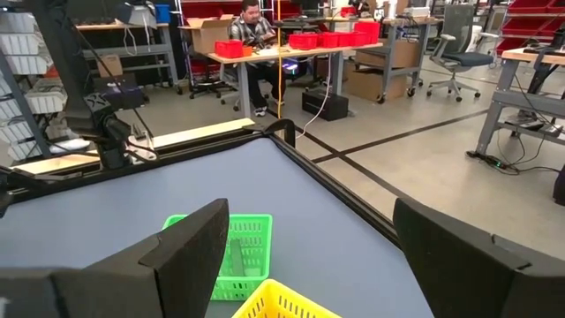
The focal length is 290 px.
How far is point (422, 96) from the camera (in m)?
3.692
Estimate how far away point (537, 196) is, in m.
1.831
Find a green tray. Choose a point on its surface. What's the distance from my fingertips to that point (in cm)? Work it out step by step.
Where the fingertips would meet: pixel (311, 208), depth ≈ 10.9 cm
Green tray: pixel (250, 225), depth ≈ 41.0 cm
Ahead = object depth - fingertip depth = 41.0 - 10.9 = 30.1 cm
Right of the fingertips ≈ -5.9 cm
Down from the fingertips ≈ 7.6 cm
Straight-line distance = √(ahead² + right² + down²) = √(30.1² + (-5.9)² + 7.6²) = 31.6 cm
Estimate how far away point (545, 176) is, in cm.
203.0
